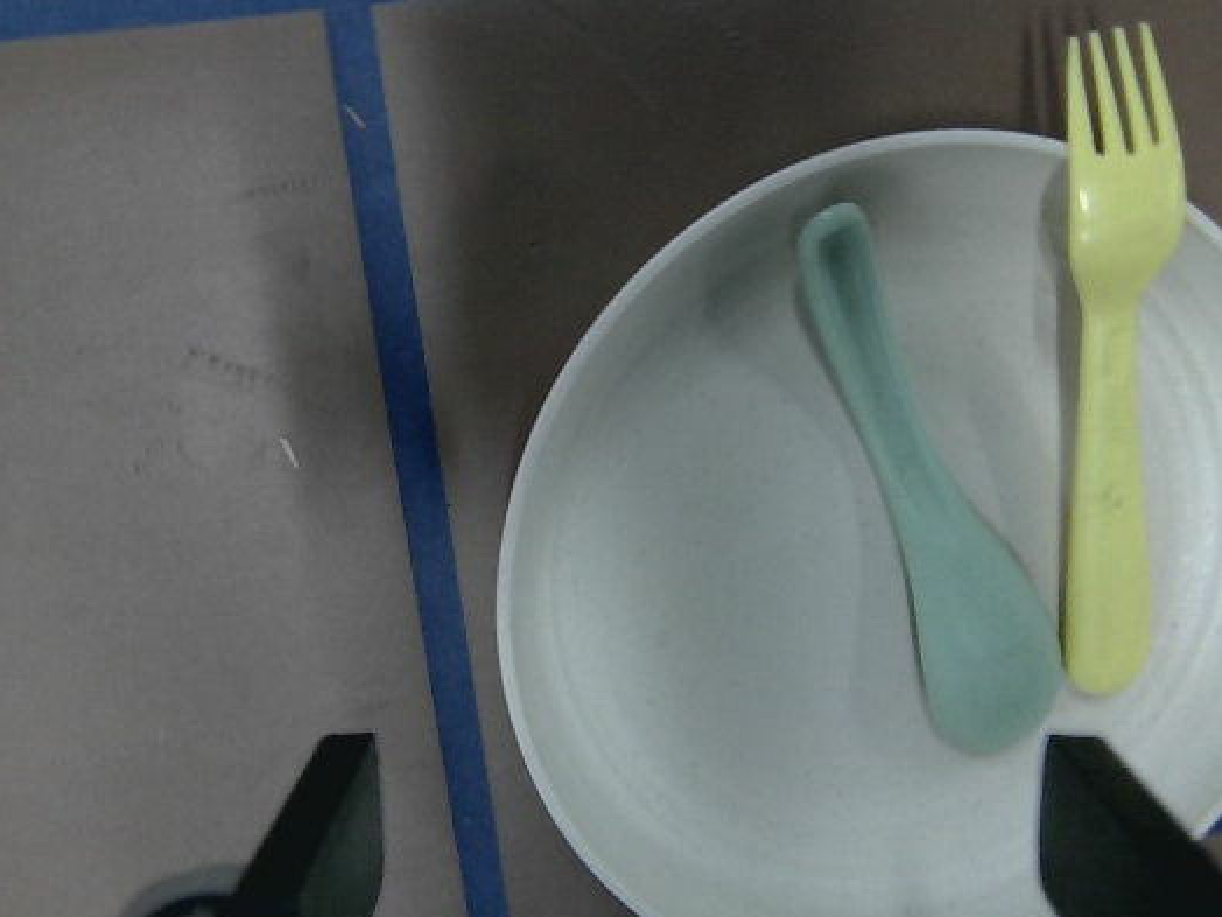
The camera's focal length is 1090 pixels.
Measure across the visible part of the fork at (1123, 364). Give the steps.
Physical size ~ 15.8 cm
Endpoints: (1122, 687), (1125, 33)
Apparent size = sqrt((1125 - 1122)**2 + (687 - 33)**2) = 654 px
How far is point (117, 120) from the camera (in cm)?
23.0
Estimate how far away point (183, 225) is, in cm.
23.7
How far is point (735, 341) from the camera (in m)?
0.258
